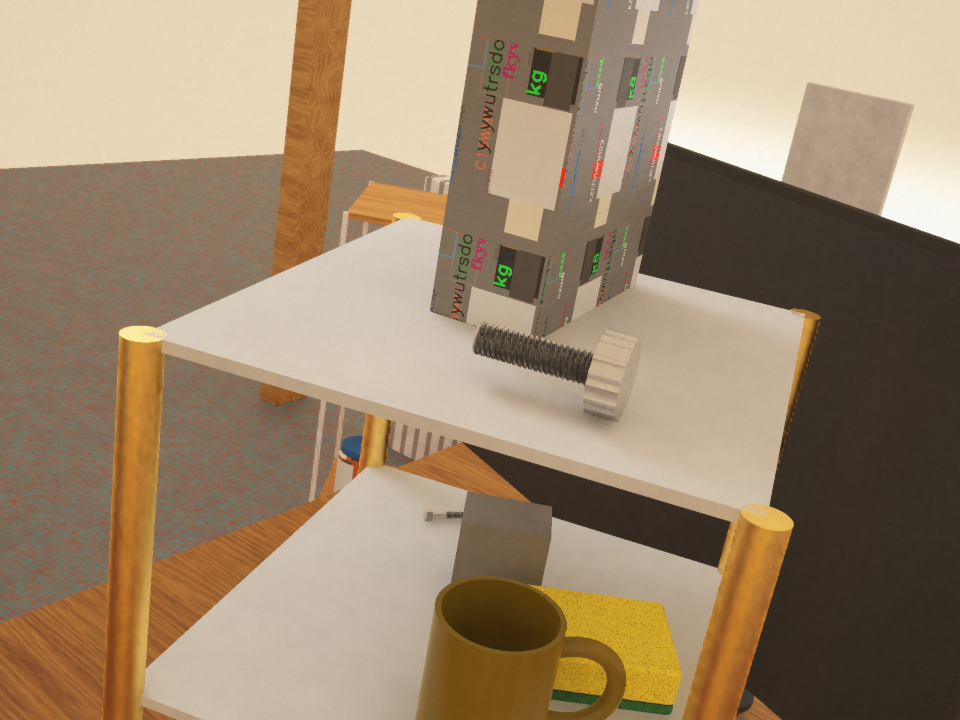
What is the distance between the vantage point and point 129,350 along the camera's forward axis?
0.472 m

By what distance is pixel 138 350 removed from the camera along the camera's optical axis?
471mm

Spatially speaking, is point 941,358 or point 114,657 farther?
point 941,358

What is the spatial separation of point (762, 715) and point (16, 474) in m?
2.058

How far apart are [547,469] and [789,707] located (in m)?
0.330

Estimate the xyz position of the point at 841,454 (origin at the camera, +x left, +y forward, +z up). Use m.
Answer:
(-0.253, 0.753, -0.066)

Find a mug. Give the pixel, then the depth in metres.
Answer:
[500,675], 0.499 metres

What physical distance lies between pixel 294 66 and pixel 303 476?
1055 millimetres

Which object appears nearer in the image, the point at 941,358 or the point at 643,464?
the point at 643,464

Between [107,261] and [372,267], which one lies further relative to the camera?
[107,261]

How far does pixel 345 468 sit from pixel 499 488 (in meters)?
0.747

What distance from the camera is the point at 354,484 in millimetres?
787

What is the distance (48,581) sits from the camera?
215.1 centimetres

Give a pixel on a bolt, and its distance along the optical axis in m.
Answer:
(440, 515), 0.755 m

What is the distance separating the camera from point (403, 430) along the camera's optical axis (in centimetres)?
290.5

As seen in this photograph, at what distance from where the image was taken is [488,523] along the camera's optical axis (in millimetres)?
653

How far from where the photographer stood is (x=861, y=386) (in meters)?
0.735

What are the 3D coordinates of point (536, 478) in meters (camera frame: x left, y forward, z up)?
(-0.056, 1.063, -0.117)

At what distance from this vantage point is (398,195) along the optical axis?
76.26 inches
